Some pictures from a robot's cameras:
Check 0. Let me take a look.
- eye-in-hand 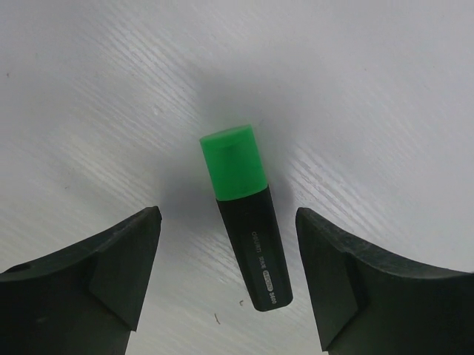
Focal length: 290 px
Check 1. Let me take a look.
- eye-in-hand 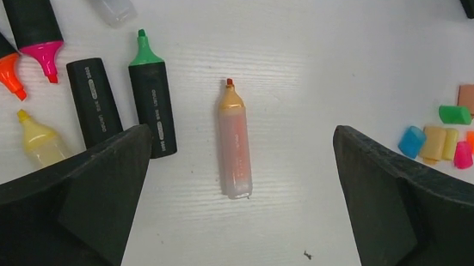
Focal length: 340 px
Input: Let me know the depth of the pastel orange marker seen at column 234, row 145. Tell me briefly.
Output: The pastel orange marker seen at column 234, row 145 sits about 11.2 inches away.
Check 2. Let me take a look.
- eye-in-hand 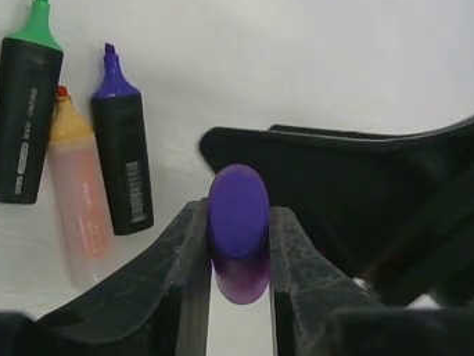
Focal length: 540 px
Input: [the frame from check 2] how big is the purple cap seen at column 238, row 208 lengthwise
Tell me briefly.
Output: Maybe 1.4 inches.
